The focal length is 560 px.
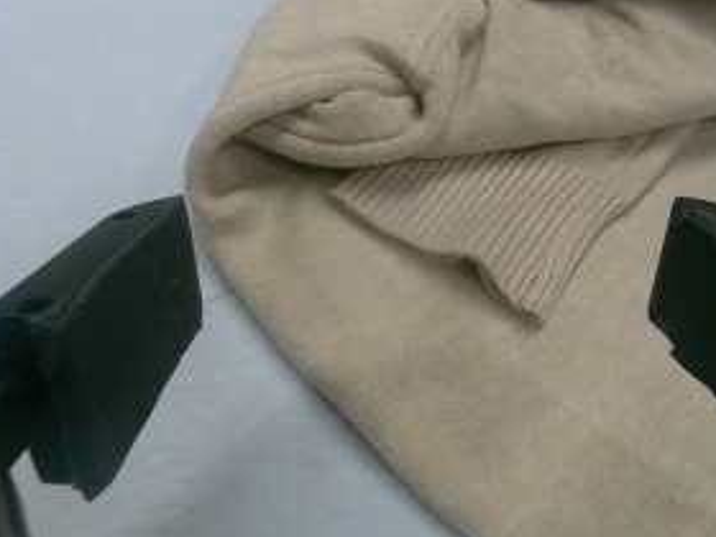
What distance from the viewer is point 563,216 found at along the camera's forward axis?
0.179 meters

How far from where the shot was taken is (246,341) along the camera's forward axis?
0.151 m

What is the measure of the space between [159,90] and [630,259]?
173 millimetres

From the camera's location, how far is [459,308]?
158 millimetres

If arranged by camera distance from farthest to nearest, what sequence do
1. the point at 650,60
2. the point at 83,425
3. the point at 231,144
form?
the point at 650,60 → the point at 231,144 → the point at 83,425

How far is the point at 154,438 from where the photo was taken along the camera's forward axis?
0.134 meters

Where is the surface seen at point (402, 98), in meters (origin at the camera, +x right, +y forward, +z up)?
(0.014, 0.170, 0.052)

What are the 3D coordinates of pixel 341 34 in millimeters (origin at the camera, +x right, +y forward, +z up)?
(-5, 180, 75)

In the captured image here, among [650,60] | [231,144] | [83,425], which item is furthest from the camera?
[650,60]

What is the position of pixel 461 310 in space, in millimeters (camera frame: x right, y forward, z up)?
(30, 158, -12)

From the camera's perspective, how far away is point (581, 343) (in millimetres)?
158

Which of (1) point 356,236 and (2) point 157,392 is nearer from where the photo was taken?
(2) point 157,392

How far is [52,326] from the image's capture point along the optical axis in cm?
6.5

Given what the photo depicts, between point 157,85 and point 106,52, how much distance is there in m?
0.026

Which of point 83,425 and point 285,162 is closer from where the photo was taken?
point 83,425

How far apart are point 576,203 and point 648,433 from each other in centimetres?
7.7

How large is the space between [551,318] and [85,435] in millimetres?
129

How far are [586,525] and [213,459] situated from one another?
9.1cm

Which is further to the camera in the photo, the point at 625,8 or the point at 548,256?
the point at 625,8

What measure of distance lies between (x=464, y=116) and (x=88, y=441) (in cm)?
14.1

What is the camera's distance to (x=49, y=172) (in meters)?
0.175

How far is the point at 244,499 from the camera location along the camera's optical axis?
129 millimetres

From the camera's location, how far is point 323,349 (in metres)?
0.147
